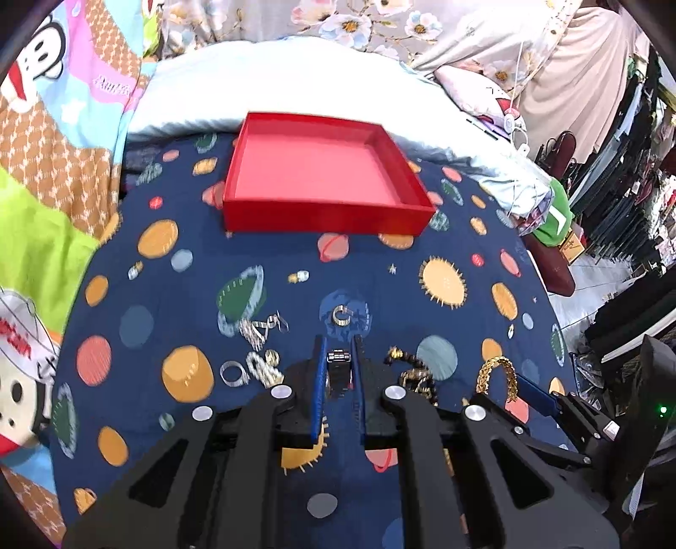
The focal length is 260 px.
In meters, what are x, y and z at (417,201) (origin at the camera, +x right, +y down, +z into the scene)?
(0.106, -0.098, 0.328)

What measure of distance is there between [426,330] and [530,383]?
0.123 meters

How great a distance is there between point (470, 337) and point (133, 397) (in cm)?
34.1

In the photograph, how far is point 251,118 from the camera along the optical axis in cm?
35.8

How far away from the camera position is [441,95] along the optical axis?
0.848m

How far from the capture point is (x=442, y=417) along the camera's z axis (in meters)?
0.066

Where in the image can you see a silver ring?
(233,374)

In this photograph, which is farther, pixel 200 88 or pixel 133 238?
pixel 200 88

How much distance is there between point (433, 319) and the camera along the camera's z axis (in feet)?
0.863

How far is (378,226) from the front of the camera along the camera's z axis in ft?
0.979

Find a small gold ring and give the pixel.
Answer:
(340, 316)

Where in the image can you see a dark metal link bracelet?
(339,368)

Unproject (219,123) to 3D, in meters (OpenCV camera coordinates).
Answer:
(-0.202, -0.258, 0.355)

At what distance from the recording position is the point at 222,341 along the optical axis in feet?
0.662

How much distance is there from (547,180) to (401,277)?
2.600ft

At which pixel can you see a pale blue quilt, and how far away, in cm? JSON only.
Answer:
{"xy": [296, 85], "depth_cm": 49.1}

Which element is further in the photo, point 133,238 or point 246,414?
point 133,238

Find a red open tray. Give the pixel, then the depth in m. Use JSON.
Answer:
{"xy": [325, 218], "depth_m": 0.273}

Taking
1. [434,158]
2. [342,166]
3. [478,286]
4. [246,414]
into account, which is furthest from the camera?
[434,158]

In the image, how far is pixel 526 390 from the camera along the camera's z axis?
16.4cm

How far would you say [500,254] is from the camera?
1.190ft

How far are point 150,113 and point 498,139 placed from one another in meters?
1.065
